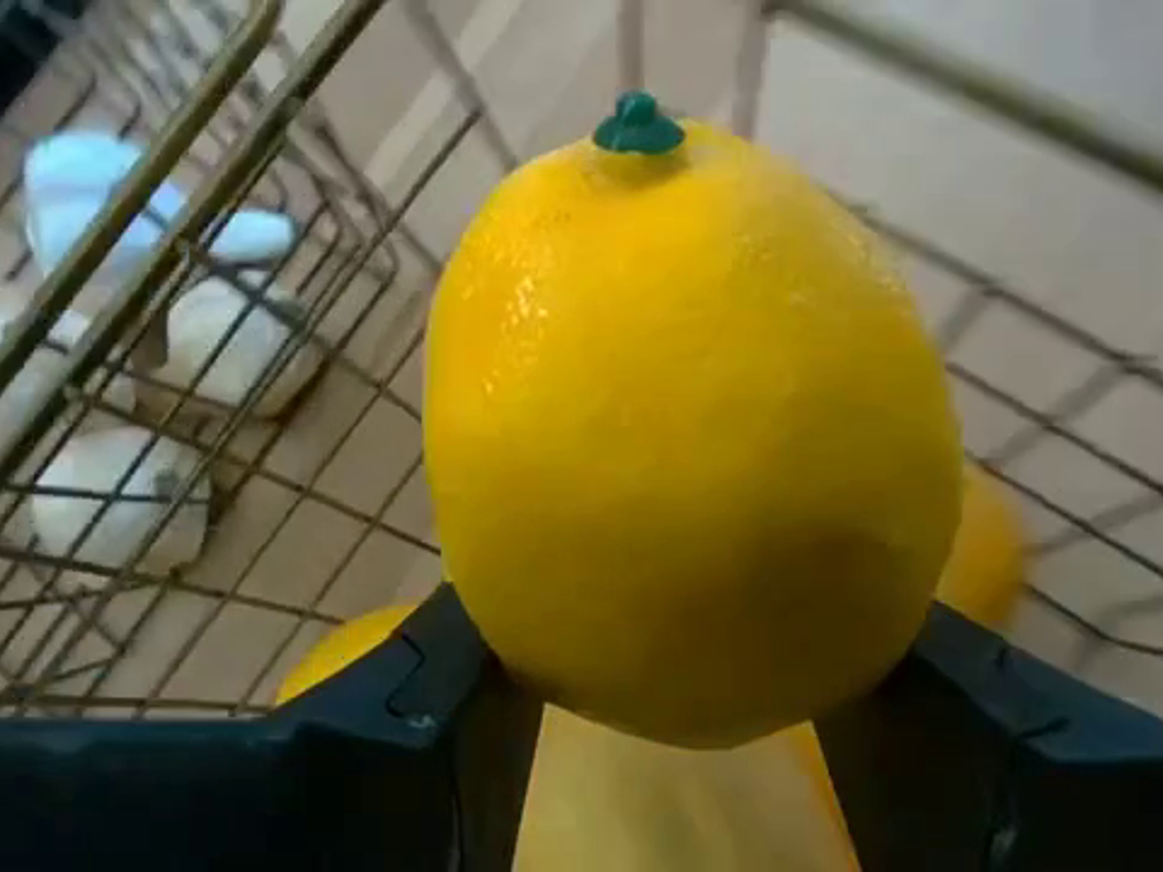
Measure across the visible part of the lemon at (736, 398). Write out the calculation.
Actual size ~ 4.8 cm
Endpoints: (458, 585), (901, 289)
Apparent size = sqrt((901 - 458)**2 + (585 - 289)**2) = 533 px
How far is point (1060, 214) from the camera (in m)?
0.236
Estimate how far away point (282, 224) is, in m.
0.262
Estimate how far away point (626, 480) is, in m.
0.065
